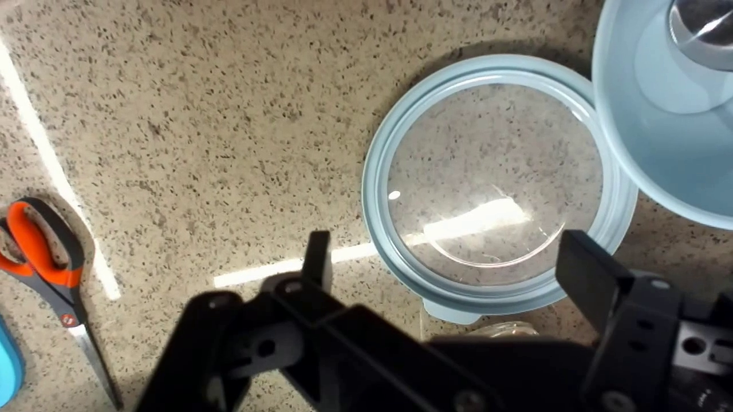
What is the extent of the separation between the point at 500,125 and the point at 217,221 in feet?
0.745

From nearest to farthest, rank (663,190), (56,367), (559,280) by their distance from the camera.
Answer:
(559,280) → (663,190) → (56,367)

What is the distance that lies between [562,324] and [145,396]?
1.062 feet

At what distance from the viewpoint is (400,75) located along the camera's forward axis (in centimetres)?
29.1

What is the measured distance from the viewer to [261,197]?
32.6cm

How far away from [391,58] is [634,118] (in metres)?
0.161

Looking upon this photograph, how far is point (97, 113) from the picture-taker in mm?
319

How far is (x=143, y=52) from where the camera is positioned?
30.4 cm

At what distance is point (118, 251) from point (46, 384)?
0.169 meters

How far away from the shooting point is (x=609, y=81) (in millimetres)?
236

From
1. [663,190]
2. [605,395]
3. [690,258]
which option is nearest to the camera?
[605,395]

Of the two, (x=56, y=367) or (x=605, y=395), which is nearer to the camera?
(x=605, y=395)

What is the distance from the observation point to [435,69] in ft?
0.947

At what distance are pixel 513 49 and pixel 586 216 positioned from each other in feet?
0.422

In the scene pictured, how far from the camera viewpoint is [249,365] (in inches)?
4.46

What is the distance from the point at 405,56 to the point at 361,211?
0.116m

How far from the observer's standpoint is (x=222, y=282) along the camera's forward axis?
1.147 feet

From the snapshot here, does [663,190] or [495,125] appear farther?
[495,125]

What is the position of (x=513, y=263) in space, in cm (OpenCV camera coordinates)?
(10.9, 4.3, 31.6)

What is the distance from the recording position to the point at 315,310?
10.5 cm

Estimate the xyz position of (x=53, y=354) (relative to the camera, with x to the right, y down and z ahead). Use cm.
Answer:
(-29.0, 13.6, 38.7)

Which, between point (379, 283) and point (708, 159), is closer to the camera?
point (708, 159)

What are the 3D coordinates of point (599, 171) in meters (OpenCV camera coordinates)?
(0.161, -0.025, 0.293)
